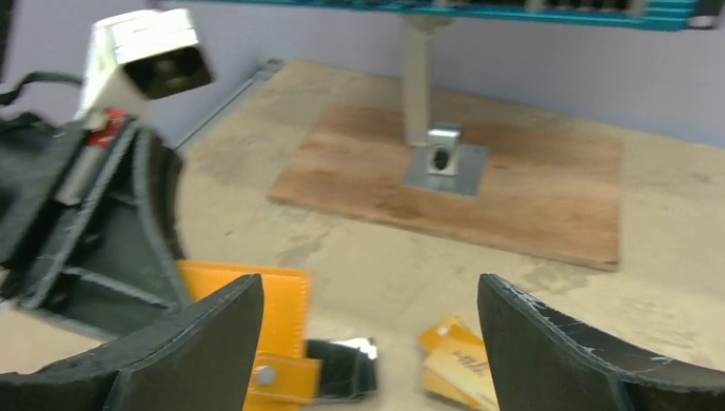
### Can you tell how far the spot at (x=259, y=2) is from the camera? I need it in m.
~0.400 metres.

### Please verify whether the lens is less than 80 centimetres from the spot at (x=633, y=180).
Yes.

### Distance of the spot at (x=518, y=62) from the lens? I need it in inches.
~26.4 inches.

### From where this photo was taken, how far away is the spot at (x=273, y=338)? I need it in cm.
~23.0 centimetres.

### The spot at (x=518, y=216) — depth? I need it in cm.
~54.8 centimetres.

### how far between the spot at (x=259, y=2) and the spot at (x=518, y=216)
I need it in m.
~0.369 metres.

